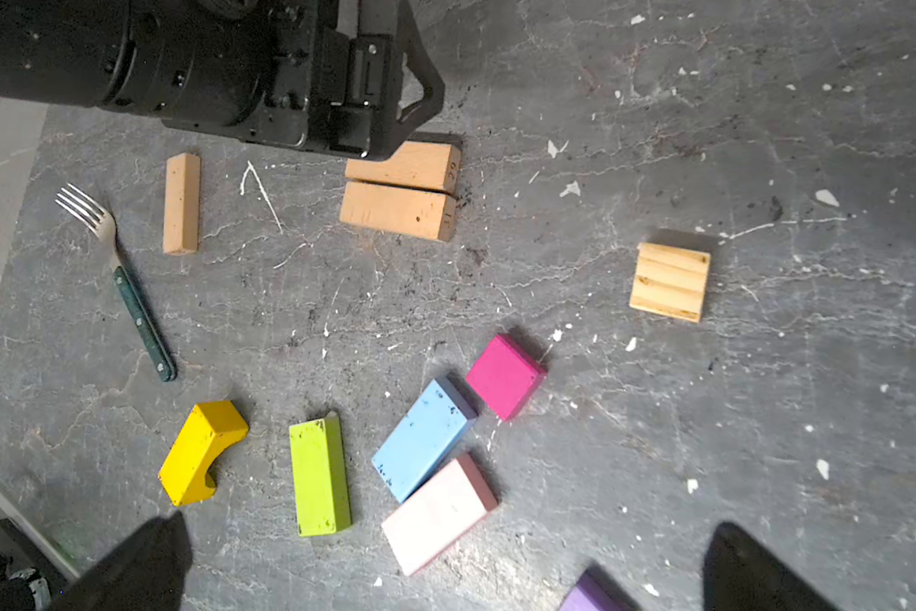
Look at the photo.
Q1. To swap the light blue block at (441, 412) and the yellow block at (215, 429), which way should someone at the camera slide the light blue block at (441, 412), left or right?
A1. Left.

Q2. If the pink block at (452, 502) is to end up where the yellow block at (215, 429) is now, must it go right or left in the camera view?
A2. Left.

